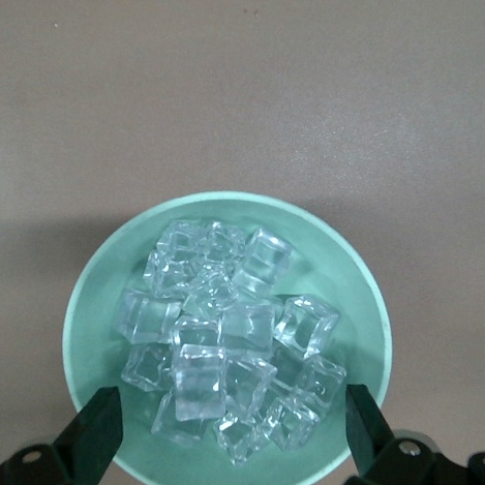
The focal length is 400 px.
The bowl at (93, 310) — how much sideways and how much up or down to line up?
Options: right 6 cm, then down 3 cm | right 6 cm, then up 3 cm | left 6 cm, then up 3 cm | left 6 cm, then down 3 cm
left 6 cm, then up 3 cm

